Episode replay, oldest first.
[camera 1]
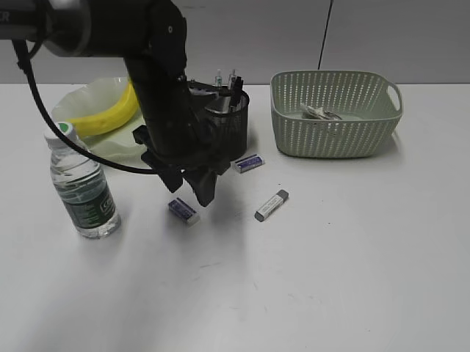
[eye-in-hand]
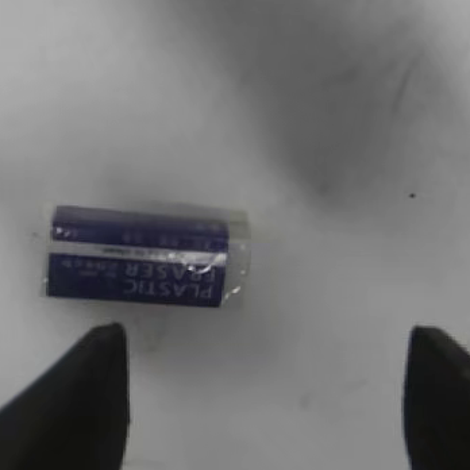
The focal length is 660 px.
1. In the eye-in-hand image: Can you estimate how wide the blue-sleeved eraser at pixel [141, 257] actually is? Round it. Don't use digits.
two centimetres
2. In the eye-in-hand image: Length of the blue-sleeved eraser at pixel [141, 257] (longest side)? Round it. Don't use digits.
five centimetres
